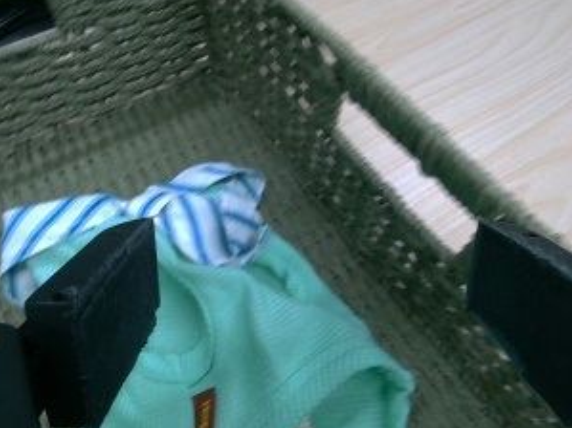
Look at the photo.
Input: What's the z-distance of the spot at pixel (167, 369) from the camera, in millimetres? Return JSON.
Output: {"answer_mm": 202}
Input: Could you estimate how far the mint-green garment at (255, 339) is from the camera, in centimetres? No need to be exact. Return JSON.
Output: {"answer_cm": 19}
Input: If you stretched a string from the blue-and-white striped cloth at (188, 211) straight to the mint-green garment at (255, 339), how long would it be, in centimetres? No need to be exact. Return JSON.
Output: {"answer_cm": 8}
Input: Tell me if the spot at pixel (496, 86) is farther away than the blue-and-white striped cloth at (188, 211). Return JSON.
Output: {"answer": true}
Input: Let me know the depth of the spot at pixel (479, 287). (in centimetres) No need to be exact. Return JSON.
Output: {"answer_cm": 9}
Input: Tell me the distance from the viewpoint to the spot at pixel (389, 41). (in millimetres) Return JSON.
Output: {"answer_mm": 354}
